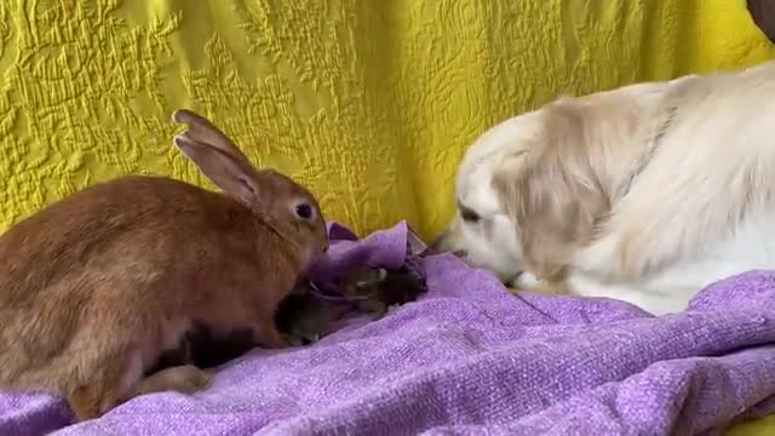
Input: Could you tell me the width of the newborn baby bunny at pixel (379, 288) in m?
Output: 0.05
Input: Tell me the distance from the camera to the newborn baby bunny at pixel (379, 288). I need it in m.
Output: 1.53
